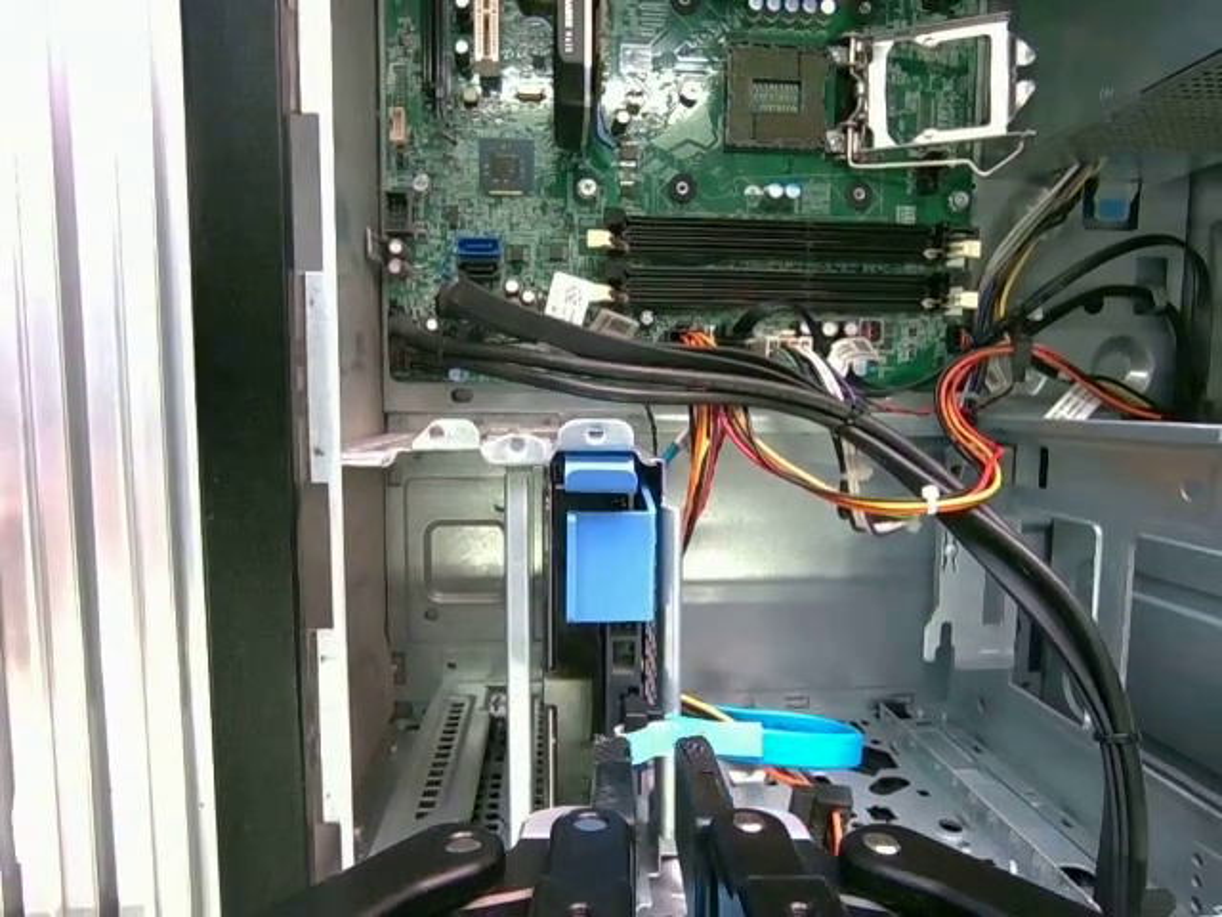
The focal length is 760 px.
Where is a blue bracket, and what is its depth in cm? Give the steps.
Pixel: (608, 543)
Endpoints: (610, 453), (612, 623)
Span in pixels = √((612 − 610)² + (623 − 453)²) = 170 px
Actual span ≈ 4.0 cm
Depth = focal length × actual span / span in pixels = 760 × 4.0 / 170 = 17.9 cm
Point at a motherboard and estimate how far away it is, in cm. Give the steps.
Pixel: (634, 151)
Endpoints: (384, 192), (970, 192)
Span in pixels = 970 − 384 = 586 px
Actual span ≈ 24.3 cm
Depth = focal length × actual span / span in pixels = 760 × 24.3 / 586 = 31.5 cm
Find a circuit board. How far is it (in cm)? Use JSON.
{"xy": [478, 167], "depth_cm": 30.2}
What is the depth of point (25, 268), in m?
0.309
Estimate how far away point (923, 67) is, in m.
0.313
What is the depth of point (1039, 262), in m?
0.327
